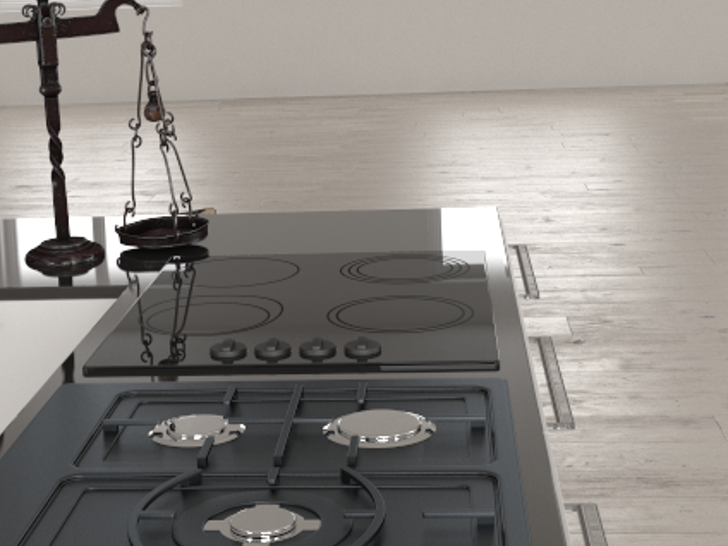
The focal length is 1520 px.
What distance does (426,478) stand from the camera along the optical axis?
1480 millimetres

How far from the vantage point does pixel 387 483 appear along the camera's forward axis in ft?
4.82

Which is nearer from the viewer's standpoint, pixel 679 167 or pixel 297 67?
pixel 679 167

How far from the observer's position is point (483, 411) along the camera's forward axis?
167 centimetres

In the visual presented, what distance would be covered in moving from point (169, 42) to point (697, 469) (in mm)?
9646

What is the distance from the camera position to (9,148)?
1044 cm

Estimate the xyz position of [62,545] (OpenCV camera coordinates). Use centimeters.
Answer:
(-26, 23, 135)

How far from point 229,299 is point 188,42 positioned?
11.1 metres

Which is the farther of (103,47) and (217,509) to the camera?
(103,47)

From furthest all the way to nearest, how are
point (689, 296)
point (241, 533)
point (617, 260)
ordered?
point (617, 260) → point (689, 296) → point (241, 533)

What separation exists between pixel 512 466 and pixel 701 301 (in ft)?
14.2

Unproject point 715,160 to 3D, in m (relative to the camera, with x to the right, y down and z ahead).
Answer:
(2.02, -0.66, 8.84)

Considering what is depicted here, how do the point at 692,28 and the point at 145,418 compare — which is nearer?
the point at 145,418

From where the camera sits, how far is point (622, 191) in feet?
26.1

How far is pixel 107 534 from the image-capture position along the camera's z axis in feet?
4.50

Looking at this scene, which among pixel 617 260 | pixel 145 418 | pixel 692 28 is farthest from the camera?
pixel 692 28

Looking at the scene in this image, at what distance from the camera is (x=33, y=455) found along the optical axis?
156 cm

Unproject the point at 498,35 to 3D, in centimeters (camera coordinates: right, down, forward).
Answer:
(115, -202, 1284)

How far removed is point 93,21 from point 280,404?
39.4 inches

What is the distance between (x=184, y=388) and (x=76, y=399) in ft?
0.40

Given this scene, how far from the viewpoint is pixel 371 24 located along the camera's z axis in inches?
507

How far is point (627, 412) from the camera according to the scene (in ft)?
14.7

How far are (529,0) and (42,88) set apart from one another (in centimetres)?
1068
